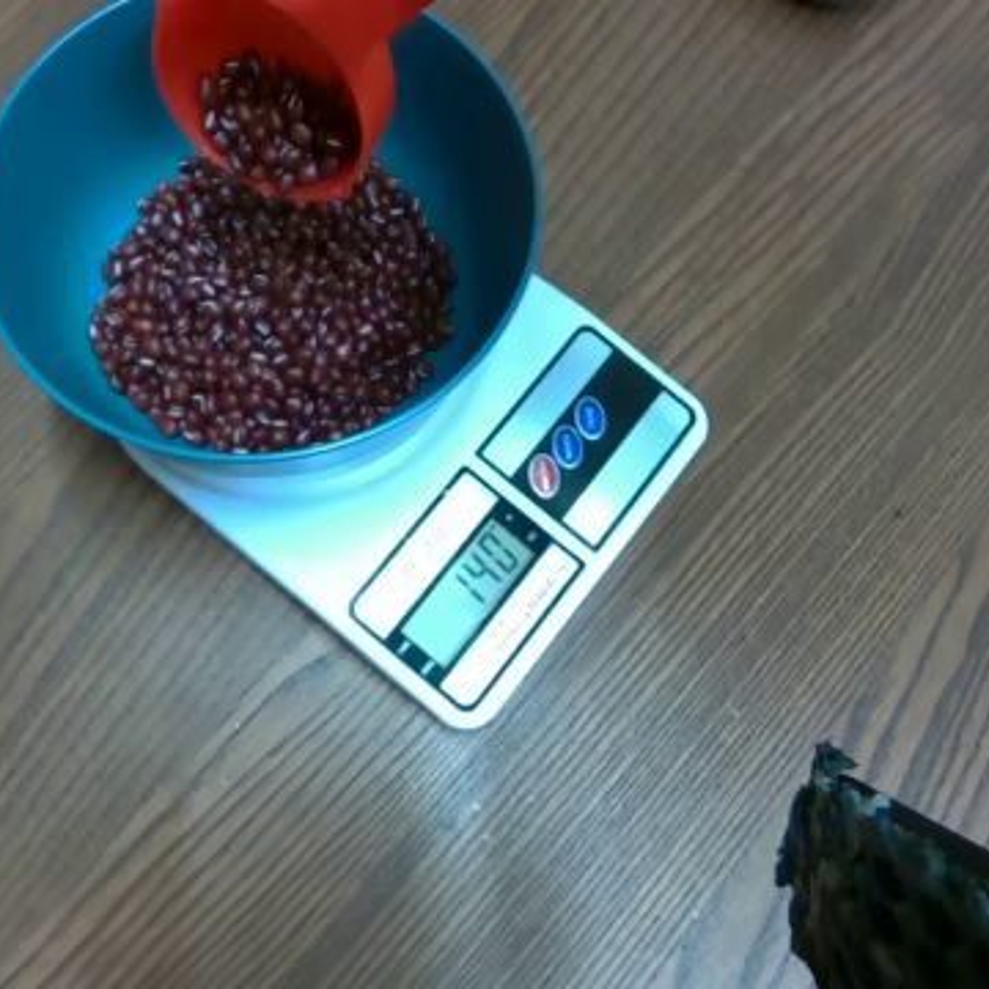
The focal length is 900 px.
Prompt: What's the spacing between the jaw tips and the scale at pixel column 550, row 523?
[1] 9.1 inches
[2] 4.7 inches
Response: [1] 9.1 inches

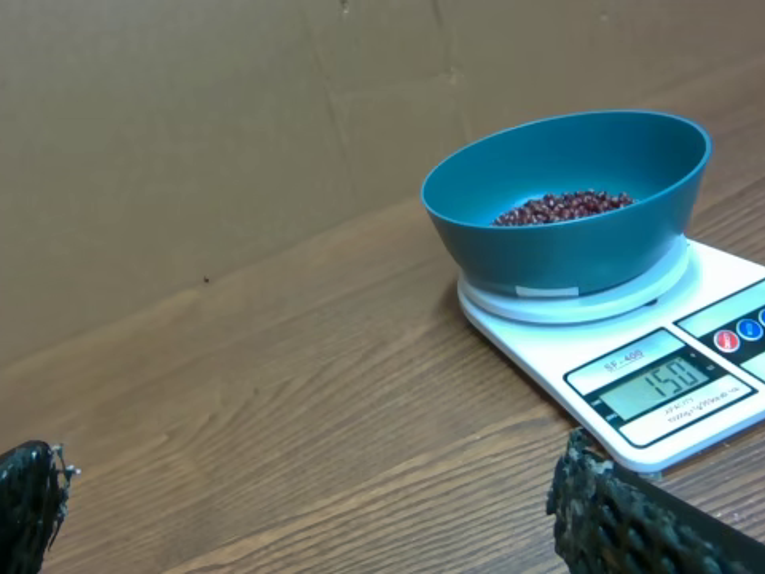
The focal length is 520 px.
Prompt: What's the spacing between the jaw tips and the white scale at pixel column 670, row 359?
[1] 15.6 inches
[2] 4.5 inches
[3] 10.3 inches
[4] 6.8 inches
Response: [3] 10.3 inches

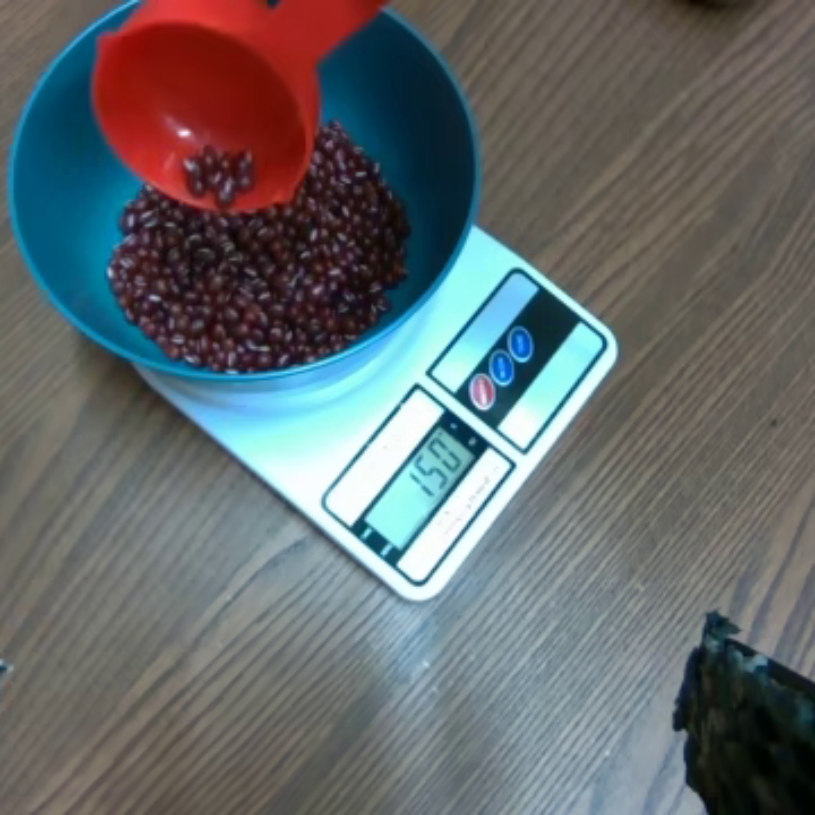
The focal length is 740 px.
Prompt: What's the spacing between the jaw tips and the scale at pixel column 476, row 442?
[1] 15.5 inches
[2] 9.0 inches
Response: [2] 9.0 inches

